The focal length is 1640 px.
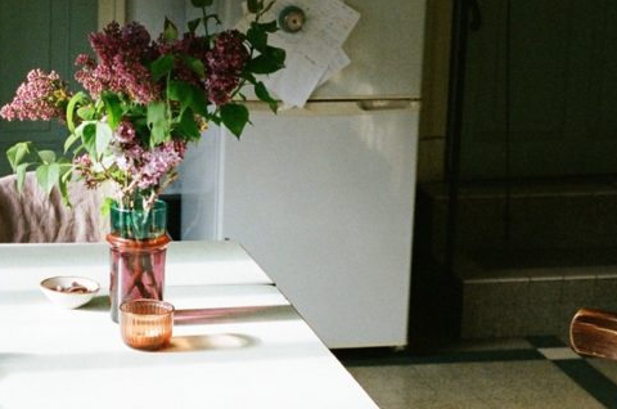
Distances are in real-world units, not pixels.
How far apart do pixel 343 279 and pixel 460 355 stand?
0.47m

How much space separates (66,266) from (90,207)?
0.50 metres

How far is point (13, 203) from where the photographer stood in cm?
382

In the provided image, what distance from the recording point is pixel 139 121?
287 centimetres

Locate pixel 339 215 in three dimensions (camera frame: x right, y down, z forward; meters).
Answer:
(0.10, 0.03, 5.01)

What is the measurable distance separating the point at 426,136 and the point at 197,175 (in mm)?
1102

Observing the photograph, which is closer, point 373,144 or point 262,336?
point 262,336

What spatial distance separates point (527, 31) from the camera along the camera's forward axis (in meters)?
5.91

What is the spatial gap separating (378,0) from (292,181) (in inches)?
23.5

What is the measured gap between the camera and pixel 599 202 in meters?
5.89

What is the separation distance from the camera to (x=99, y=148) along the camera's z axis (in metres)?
2.87

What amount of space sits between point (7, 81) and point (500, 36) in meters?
1.76

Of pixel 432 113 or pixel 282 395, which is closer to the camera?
pixel 282 395

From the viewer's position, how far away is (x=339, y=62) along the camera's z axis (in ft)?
16.1

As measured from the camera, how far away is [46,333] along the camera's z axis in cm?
299

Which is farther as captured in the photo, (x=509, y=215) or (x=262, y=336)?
(x=509, y=215)

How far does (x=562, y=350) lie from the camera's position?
17.3 ft

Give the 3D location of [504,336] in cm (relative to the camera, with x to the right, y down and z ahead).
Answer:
(64, 43, 539)

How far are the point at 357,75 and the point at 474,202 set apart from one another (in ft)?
3.41

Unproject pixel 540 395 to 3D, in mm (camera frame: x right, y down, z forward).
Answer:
(680, 561, 4875)

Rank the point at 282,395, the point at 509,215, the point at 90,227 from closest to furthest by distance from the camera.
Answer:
1. the point at 282,395
2. the point at 90,227
3. the point at 509,215

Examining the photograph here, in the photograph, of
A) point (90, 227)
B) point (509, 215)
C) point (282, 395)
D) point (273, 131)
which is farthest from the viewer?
point (509, 215)

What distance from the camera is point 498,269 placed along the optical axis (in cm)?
549
